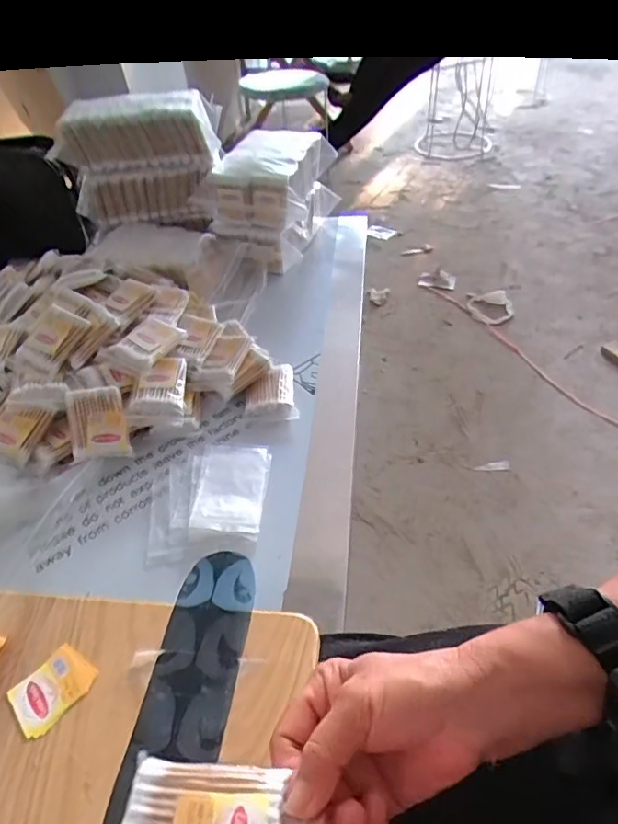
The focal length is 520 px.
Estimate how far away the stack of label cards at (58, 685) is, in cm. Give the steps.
Endpoints: (20, 730), (89, 662)
Actual span: about 6.7 cm
Span in pixels = sqrt((89 - 20)^2 + (730 - 662)^2) = 97 px
Distance = focal length * actual span / span in pixels = 520 * 6.7 / 97 = 35.9 cm
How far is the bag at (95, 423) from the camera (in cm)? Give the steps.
Endpoints: (92, 388), (103, 457)
Actual span: about 7.6 cm
Span in pixels = sqrt((103 - 92)^2 + (457 - 388)^2) = 70 px
Distance = focal length * actual span / span in pixels = 520 * 7.6 / 70 = 56.5 cm
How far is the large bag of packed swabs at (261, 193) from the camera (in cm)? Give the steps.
Endpoints: (313, 131), (234, 239)
Actual span: about 22.3 cm
Span in pixels = sqrt((313 - 234)^2 + (239 - 131)^2) = 134 px
Distance = focal length * actual span / span in pixels = 520 * 22.3 / 134 = 86.5 cm
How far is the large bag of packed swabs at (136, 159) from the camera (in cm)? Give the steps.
Endpoints: (53, 150), (220, 150)
Actual span: about 26.3 cm
Span in pixels = 220 - 53 = 167 px
Distance = focal length * actual span / span in pixels = 520 * 26.3 / 167 = 81.9 cm
